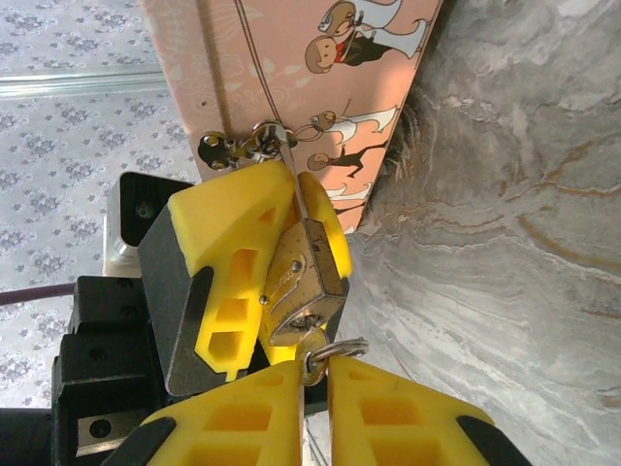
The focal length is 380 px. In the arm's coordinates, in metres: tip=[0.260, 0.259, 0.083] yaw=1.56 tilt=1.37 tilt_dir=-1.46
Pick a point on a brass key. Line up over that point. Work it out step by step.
Brass key: pixel (316, 357)
Spot straight below the gripper: (552, 331)
Offset right in the picture ≈ -0.005 m
Offset up in the picture ≈ 0.000 m
Picture right, in the arm's axes = (cos(yaw), sin(yaw)) = (cos(1.56), sin(1.56)) = (0.011, 1.000)
Picture up, in the arm's axes = (-sin(yaw), cos(yaw)) = (-1.000, 0.011)
Move = offset right × picture right + offset up × picture up = -0.005 × (0.011, 1.000) + 0.000 × (-1.000, 0.011) = (0.000, -0.005) m
Goal = tip + move = (0.260, 0.259) + (0.000, -0.005) = (0.260, 0.254) m
Length of the move = √(0.000² + (-0.005)²) = 0.005 m
Lined up before moving (within 0.02 m)? 0.005 < 0.02, so yes
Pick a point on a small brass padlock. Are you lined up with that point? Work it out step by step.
Small brass padlock: pixel (306, 277)
Spot straight below the gripper: (552, 331)
Offset right in the picture ≈ -0.018 m
Offset up in the picture ≈ 0.017 m
Picture right, in the arm's axes = (cos(yaw), sin(yaw)) = (cos(1.56), sin(1.56)) = (0.011, 1.000)
Picture up, in the arm's axes = (-sin(yaw), cos(yaw)) = (-1.000, 0.011)
Move = offset right × picture right + offset up × picture up = -0.018 × (0.011, 1.000) + 0.017 × (-1.000, 0.011) = (-0.017, -0.018) m
Goal = tip + move = (0.260, 0.259) + (-0.017, -0.018) = (0.243, 0.241) m
Length of the move = √((-0.017)² + (-0.018)²) = 0.025 m
Lined up (within 0.02 m)? 0.025 ≥ 0.02, so no
